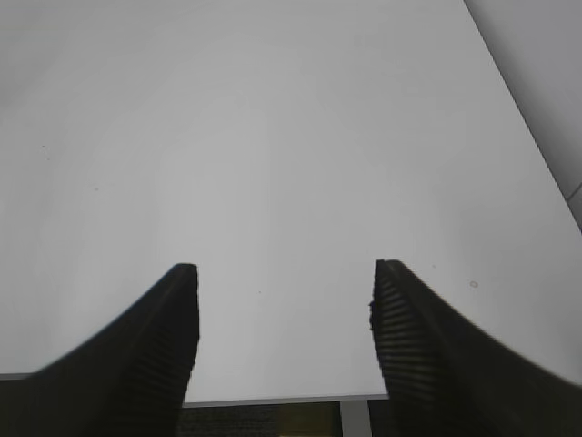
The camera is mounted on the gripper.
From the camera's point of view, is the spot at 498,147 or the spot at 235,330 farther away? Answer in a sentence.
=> As for the spot at 235,330 and the spot at 498,147, the farther away is the spot at 498,147.
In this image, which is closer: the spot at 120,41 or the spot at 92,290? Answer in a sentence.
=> For the spot at 120,41 versus the spot at 92,290, closer to the camera is the spot at 92,290.
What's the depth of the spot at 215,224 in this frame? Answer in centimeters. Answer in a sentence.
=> Measured from the camera, the spot at 215,224 is 40.9 cm away.
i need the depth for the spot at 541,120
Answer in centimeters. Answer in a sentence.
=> The range from the camera to the spot at 541,120 is 55.6 cm.
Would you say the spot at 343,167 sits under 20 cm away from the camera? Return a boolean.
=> False
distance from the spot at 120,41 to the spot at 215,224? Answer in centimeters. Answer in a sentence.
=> The actual distance between the spot at 120,41 and the spot at 215,224 is close to 27.3 cm.
